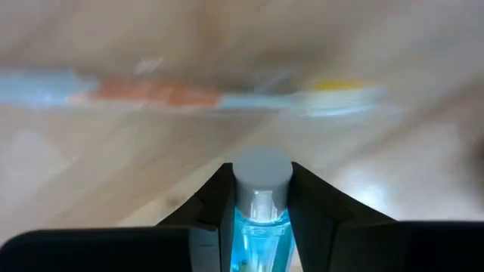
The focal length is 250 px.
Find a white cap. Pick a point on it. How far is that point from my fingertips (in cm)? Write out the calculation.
Where the fingertips would meet: at (264, 175), depth ≈ 10.9 cm
White cap: at (262, 166), depth ≈ 9.3 cm
Forward = object depth − fingertip depth = 9.3 − 10.9 = -1.6 cm
Right of the fingertips ≈ -0.2 cm
Down from the fingertips ≈ -0.6 cm
Distance = √(forward² + right² + down²) = √((-1.6)² + (-0.2)² + (-0.6)²) = 1.7 cm
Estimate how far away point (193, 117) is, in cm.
12.3
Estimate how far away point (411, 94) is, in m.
0.128
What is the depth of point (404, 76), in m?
0.124
